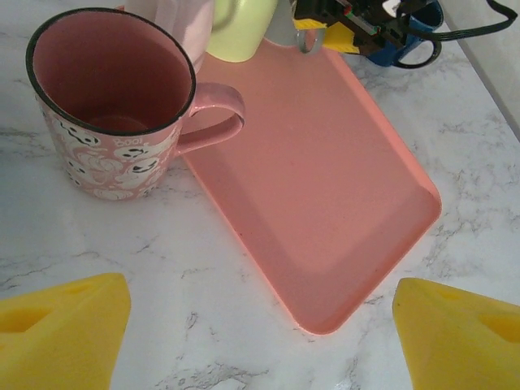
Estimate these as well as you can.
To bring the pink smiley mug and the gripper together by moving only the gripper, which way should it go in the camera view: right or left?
Left
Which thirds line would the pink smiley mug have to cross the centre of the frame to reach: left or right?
Right
